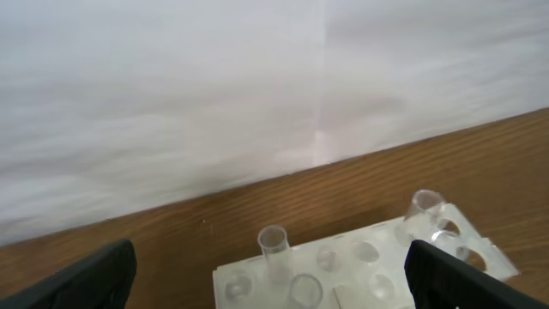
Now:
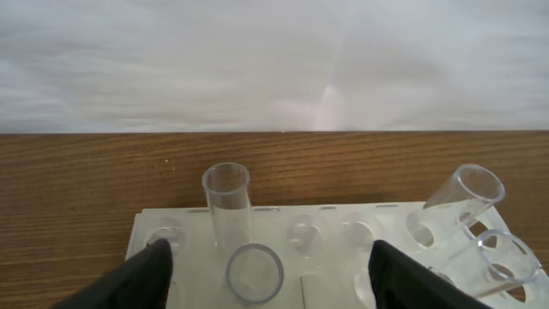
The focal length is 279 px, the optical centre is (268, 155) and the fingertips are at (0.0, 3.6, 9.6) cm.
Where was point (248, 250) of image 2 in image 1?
[298, 279]
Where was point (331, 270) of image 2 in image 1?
[352, 279]
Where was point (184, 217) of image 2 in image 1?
[245, 266]
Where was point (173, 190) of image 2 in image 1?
[217, 244]
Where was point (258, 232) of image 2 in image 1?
[297, 264]
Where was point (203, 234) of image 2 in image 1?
[262, 275]
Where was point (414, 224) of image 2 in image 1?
[400, 233]
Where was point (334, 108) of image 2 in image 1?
[325, 146]
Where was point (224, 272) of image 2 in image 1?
[286, 299]
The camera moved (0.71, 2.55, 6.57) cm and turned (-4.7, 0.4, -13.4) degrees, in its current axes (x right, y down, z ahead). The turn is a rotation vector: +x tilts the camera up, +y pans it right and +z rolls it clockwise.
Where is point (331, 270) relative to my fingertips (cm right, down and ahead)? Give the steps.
Same point in image 1: (352, 279)
Lens distortion: small
Corrected for the turn = (352, 279) rotated by (4.7, -0.4, 13.4) degrees = (320, 268)
Parallax in x = 320 - 331 = -11 px
Pixels from centre = 320 - 268 = 52 px
Depth = (focal length × move right - pixels from centre × move ahead) / parallax = (279 × 0.71 - 52 × 6.57) / (-11) = (198.09 - 341.64) / (-11) = -143.55 / (-11) = 13.1 cm
Right of the camera = (x - centre x) × depth / focal length = (331 - 268) × 13.1 / 279 = 3.0 cm
Down from the camera = (y - centre y) × depth / focal length = (270 - 155) × 13.1 / 279 = 5.4 cm
From the fingertips = (right, down, depth) - fingertips = (3.0, 5.4, 13.1) - (0.0, 3.6, 9.6) = (3.0, 1.8, 3.5) cm
Is that point where the fingertips would close? no
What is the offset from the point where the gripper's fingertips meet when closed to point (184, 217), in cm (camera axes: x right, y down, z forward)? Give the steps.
Same point in image 1: (245, 266)
Lens distortion: small
Corrected for the turn = (245, 266) rotated by (4.7, -0.4, 13.4) degrees = (222, 232)
Parallax in x = 222 - 184 = 38 px
Pixels from centre = 222 - 268 = -46 px
Depth = (focal length × move right - pixels from centre × move ahead) / parallax = (279 × 0.71 - (-46) × 6.57) / 38 = (198.09 - (-302.22)) / 38 = 500.31 / 38 = 13.2 cm
Right of the camera = (x - centre x) × depth / focal length = (184 - 268) × 13.2 / 279 = -4.0 cm
Down from the camera = (y - centre y) × depth / focal length = (217 - 155) × 13.2 / 279 = 2.9 cm
From the fingertips = (right, down, depth) - fingertips = (-4.0, 2.9, 13.2) - (0.0, 3.6, 9.6) = (-4.0, -0.7, 3.6) cm
Is that point where the fingertips would close? no
